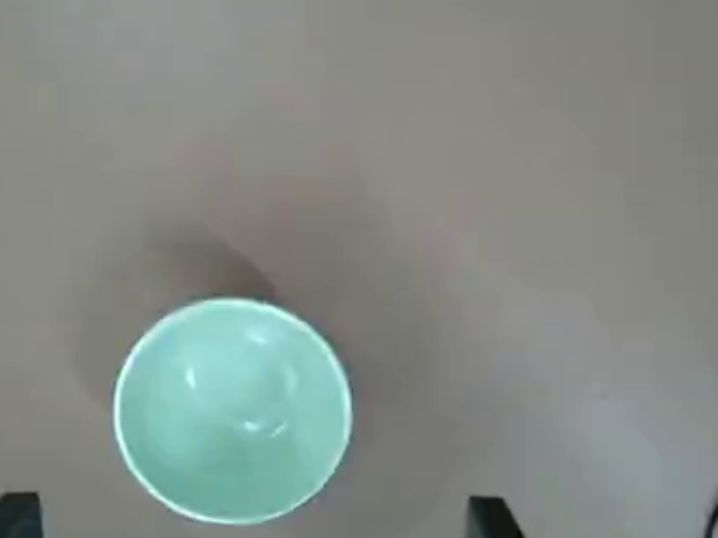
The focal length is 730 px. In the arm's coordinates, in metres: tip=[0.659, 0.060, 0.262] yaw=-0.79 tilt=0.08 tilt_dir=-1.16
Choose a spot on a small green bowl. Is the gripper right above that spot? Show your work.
Small green bowl: at (234, 411)
Where the gripper would land: (256, 304)
Offset right in the picture ≈ -0.013 m
Offset up in the picture ≈ -0.070 m
Picture right, in the arm's axes = (cos(yaw), sin(yaw)) = (cos(-0.79), sin(-0.79)) = (0.704, -0.710)
Picture up, in the arm's axes = (-sin(yaw), cos(yaw)) = (0.710, 0.704)
Move = offset right * picture right + offset up * picture up = -0.013 * (0.704, -0.710) + (-0.070) * (0.710, 0.704) = (-0.059, -0.040) m
Goal = tip + move = (0.659, 0.060) + (-0.059, -0.040) = (0.600, 0.020) m
Length of the move = sqrt((-0.059)^2 + (-0.040)^2) = 0.071 m
Lined up (within 0.02 m)? 0.071 >= 0.02, so no
